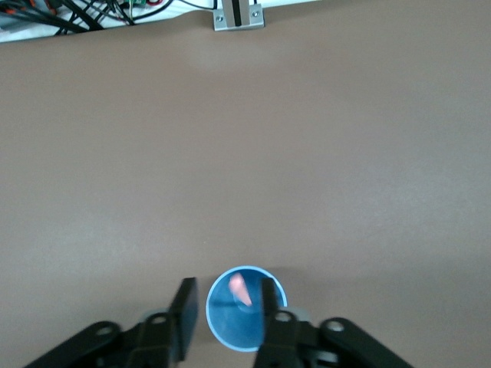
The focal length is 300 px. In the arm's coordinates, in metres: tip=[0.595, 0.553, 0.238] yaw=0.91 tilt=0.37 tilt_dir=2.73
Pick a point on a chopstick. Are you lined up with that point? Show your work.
Chopstick: at (239, 289)
Spot straight below the gripper: (250, 276)
Offset right in the image ≈ -0.016 m
Offset up in the image ≈ -0.016 m
Image right, in the arm's axes = (cos(yaw), sin(yaw)) = (cos(0.91), sin(0.91)) = (0.614, 0.790)
Image up, in the arm's axes = (-sin(yaw), cos(yaw)) = (-0.790, 0.614)
Move = offset right × image right + offset up × image up = -0.016 × (0.614, 0.790) + (-0.016) × (-0.790, 0.614) = (0.003, -0.022) m
New position = tip + move = (0.595, 0.553) + (0.003, -0.022) = (0.598, 0.531) m
Distance to move = √(0.003² + (-0.022)²) = 0.022 m
Lined up (within 0.02 m)? 0.022 ≥ 0.02, so no
